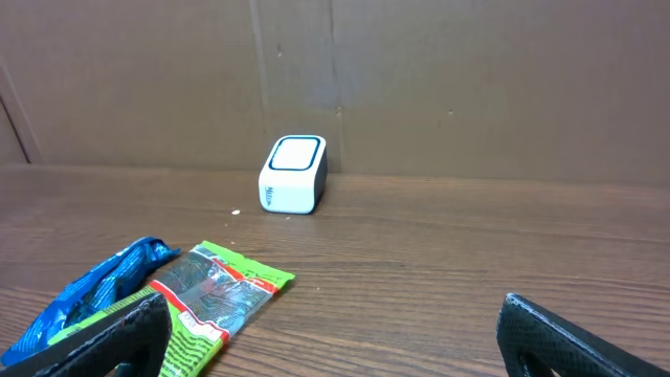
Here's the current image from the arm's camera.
distance from camera to pixel (223,74): 25.8 in.
distance from camera to pixel (204,297): 13.6 in.
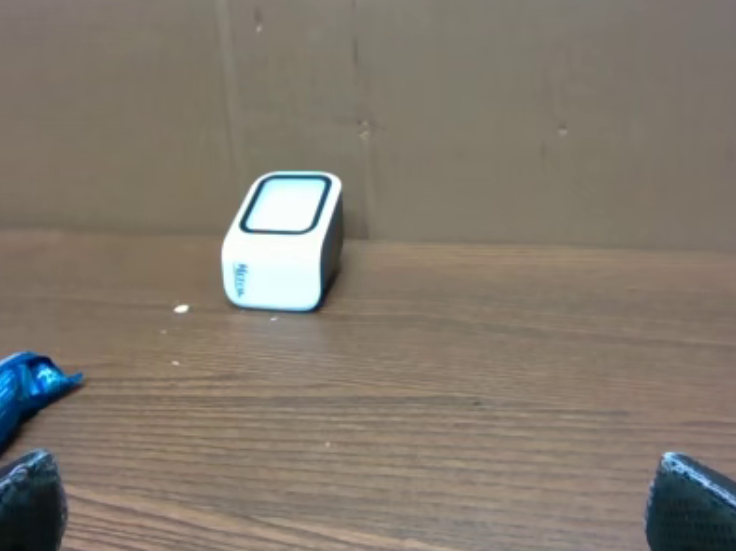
distance from camera to pixel (332,71): 23.9 in.
distance from camera to pixel (658,522): 3.7 in.
